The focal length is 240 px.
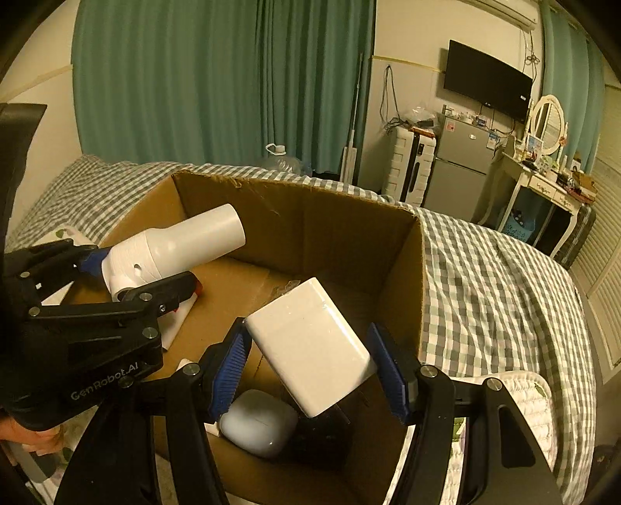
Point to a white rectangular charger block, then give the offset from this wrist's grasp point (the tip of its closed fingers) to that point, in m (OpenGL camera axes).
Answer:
[311, 345], offset (-0.001, 0.003, 0.040)

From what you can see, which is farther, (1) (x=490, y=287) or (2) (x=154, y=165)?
(2) (x=154, y=165)

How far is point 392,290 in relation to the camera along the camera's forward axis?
171 mm

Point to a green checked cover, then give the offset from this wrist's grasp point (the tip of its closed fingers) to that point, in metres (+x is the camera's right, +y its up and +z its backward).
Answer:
(496,279), offset (0.242, 0.012, -0.112)

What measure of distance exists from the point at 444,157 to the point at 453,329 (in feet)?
4.761

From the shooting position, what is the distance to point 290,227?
0.198m

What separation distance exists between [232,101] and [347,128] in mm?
941

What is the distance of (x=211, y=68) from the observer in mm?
1049

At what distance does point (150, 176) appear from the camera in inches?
15.51

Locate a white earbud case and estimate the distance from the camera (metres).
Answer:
(257, 423), 0.125 metres

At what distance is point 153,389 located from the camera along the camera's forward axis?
63 millimetres

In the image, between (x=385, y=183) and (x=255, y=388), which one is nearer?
(x=255, y=388)

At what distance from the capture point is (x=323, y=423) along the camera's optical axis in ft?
0.461

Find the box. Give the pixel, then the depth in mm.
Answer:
(411,272), 137 mm

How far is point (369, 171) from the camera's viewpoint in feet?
6.200

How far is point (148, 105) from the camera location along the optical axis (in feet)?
2.642

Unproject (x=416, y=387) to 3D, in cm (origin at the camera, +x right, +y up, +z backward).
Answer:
(3.6, -4.3, -6.8)

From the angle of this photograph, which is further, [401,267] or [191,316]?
[191,316]

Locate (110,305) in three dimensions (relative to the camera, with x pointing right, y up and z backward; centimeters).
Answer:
(-8.5, -2.0, -7.5)

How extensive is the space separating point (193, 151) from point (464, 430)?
161.1 centimetres

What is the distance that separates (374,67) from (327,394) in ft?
6.558
